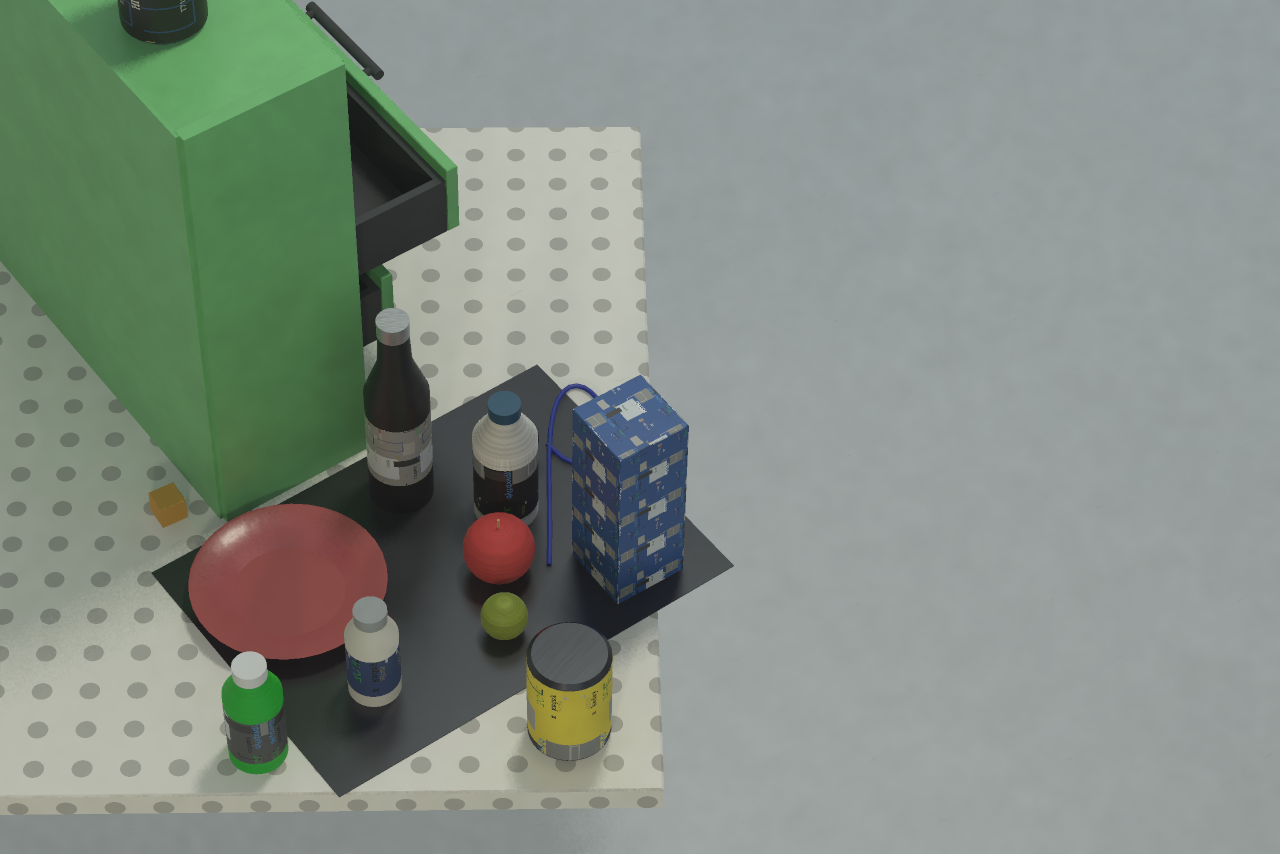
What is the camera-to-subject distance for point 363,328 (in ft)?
10.35

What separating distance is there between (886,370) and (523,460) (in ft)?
4.53

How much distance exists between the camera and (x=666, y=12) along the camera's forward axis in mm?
4852

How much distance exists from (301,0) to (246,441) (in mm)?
1852

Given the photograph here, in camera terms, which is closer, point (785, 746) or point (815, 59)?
point (785, 746)

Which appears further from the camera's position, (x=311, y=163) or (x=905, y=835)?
(x=905, y=835)

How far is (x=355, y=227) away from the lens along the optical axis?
3013 millimetres

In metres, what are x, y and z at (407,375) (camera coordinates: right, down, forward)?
(-0.207, -0.046, 3.062)

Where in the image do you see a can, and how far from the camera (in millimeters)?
(569,691), 2922 millimeters

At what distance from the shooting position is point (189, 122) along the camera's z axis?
2.82m

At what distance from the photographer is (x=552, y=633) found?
9.698 ft

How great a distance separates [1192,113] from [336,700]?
6.870ft

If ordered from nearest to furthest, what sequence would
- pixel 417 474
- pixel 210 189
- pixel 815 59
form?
pixel 210 189 → pixel 417 474 → pixel 815 59

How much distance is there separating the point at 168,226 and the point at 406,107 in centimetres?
181.7

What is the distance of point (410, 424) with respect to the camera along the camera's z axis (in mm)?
3091

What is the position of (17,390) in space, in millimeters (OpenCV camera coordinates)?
(-592, -35, 3275)

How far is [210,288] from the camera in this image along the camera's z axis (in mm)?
2944

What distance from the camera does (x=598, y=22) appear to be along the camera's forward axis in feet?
15.87
